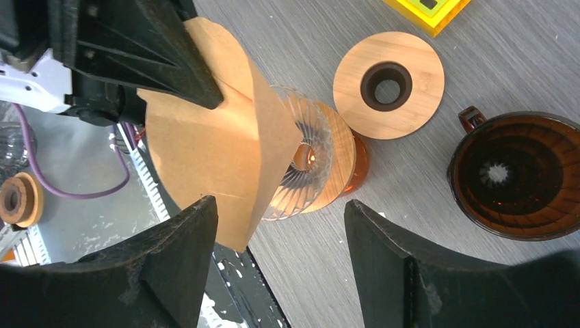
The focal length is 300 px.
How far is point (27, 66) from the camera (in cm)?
13.5
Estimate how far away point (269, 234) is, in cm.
42.7
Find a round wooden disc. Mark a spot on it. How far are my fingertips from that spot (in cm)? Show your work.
Where the fingertips would meet: at (280, 203), depth: about 14.9 cm
Round wooden disc: at (397, 49), depth: about 32.6 cm
Ahead = object depth - fingertip depth = 32.6 - 14.9 = 17.7 cm
Right of the fingertips: about 12.6 cm
Down from the fingertips: about -14.9 cm
Straight-line distance = sqrt(ahead^2 + right^2 + down^2) = sqrt(17.7^2 + 12.6^2 + (-14.9)^2) = 26.3 cm
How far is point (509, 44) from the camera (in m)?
0.310
